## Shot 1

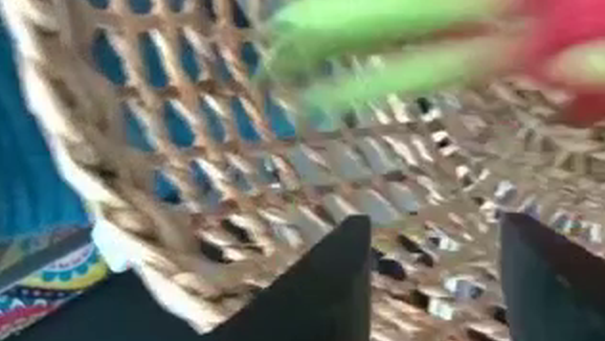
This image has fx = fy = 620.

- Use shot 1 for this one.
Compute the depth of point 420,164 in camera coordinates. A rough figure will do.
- I'd estimate 32 cm.
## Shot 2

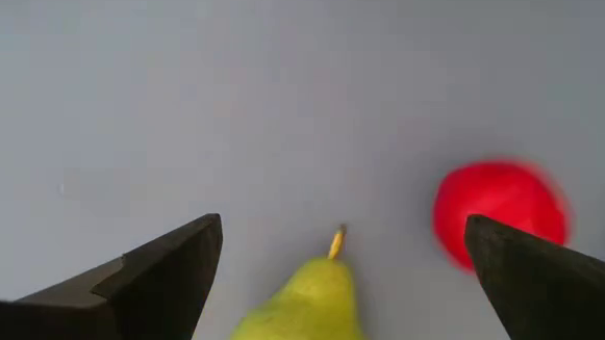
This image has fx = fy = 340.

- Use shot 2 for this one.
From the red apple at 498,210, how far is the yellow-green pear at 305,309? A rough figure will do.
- Close to 11 cm.
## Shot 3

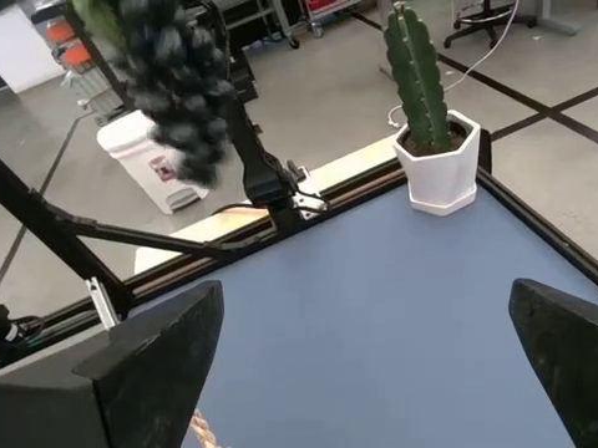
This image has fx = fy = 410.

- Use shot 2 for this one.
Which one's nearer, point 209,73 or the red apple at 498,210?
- The red apple at 498,210 is nearer.
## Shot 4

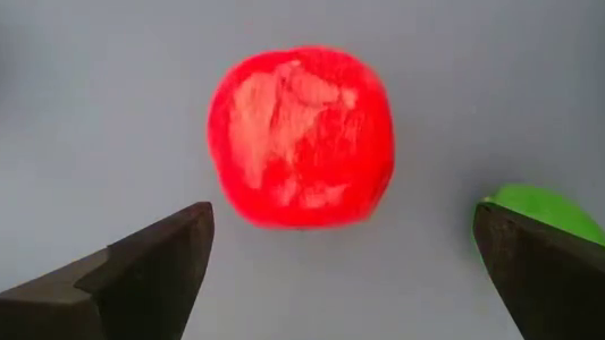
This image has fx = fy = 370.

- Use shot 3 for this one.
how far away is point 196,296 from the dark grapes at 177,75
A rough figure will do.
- ~22 cm
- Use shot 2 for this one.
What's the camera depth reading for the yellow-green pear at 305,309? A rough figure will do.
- The depth is 18 cm.
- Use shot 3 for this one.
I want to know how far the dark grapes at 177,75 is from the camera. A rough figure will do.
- Looks like 28 cm.
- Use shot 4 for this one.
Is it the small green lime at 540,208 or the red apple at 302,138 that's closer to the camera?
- The red apple is nearer.
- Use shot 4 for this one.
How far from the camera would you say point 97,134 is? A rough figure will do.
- Its depth is about 20 cm.
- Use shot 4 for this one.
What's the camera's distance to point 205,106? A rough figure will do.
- Depth: 20 cm.
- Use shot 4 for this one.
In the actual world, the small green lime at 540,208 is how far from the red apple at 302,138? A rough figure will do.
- That's roughly 12 cm.
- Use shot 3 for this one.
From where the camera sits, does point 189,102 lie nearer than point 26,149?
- Yes.
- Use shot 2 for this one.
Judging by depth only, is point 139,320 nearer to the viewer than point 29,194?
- Yes.
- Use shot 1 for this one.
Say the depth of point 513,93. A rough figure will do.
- Its depth is about 32 cm.
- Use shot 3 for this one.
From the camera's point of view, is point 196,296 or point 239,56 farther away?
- Point 239,56 is further away.
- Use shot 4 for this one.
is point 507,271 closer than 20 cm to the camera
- Yes.
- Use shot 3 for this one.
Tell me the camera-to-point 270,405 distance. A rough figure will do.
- 57 cm, roughly.
